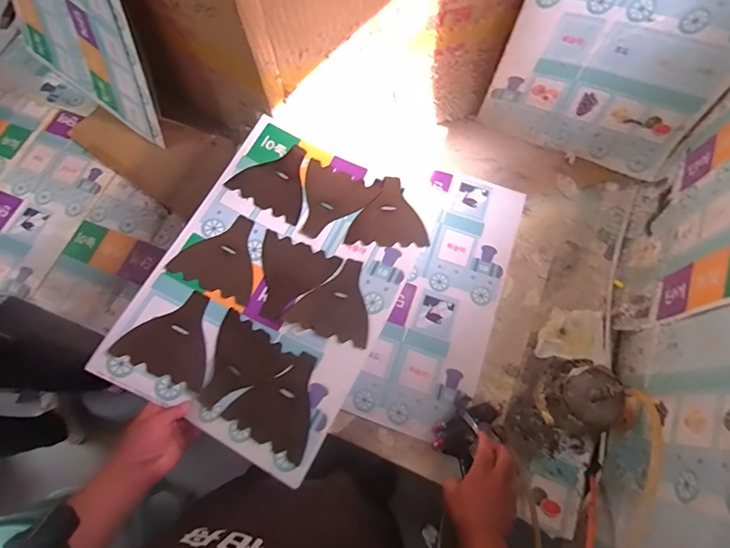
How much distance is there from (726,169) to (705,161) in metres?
0.075

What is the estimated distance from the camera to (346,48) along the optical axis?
0.682 metres

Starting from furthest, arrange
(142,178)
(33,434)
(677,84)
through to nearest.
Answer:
1. (33,434)
2. (142,178)
3. (677,84)

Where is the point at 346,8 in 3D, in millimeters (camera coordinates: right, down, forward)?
(-28, -403, 615)

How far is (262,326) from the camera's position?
2.168 ft

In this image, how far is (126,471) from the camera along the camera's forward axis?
527 mm

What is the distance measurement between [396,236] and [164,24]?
601mm

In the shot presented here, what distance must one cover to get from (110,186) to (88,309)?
288 mm

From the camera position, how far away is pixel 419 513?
1245 millimetres

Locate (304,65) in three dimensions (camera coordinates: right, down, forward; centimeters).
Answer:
(-10.2, -35.0, 68.3)

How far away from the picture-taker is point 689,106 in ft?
2.347

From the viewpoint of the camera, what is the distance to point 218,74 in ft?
2.752

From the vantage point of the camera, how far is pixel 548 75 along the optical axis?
752 millimetres

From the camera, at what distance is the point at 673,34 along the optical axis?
643 mm

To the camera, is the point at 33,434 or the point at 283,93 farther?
the point at 33,434

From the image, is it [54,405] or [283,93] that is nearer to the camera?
[283,93]

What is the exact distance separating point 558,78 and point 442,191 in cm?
28.8

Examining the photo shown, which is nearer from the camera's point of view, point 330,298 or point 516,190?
point 330,298

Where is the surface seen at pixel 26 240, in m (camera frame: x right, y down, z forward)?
(-0.719, -0.071, 0.861)

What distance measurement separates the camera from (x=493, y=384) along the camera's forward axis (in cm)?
70.5

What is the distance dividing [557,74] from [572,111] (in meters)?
0.083

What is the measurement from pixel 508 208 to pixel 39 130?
3.570ft

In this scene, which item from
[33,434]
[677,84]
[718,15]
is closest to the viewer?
[718,15]
